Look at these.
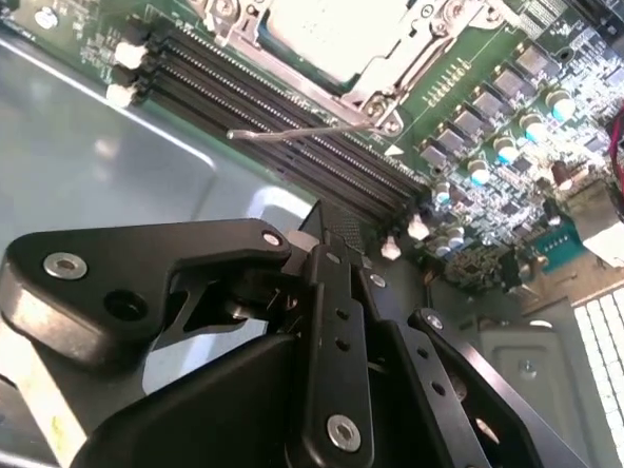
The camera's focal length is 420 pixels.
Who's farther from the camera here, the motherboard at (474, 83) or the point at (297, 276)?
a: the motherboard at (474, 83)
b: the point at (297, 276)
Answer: a
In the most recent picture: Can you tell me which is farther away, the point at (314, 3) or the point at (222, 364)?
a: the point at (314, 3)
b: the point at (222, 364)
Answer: a
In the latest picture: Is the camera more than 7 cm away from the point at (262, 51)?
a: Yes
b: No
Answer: a
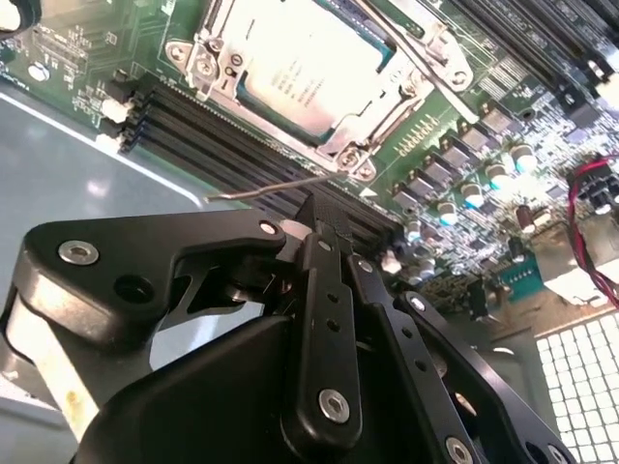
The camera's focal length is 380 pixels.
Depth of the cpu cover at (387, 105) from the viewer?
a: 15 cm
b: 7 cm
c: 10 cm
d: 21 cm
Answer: a
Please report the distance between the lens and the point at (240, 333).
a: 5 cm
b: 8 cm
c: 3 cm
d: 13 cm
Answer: b
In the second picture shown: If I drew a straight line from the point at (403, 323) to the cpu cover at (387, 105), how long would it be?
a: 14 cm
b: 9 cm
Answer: b
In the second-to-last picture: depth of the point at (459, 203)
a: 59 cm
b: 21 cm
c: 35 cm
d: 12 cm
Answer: b
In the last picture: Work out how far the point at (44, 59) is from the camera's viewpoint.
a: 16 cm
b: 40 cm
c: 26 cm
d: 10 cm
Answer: a
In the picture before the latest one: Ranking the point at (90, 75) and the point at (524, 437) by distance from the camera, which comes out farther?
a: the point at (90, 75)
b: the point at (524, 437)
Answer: a
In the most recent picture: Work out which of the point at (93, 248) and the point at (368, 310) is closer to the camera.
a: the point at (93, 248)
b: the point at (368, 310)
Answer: a
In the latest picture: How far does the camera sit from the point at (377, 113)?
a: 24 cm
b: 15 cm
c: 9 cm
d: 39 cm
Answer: b
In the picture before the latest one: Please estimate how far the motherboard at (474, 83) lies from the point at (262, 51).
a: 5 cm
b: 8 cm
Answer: b
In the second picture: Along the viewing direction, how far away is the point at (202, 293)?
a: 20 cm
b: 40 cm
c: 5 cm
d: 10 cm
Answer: d
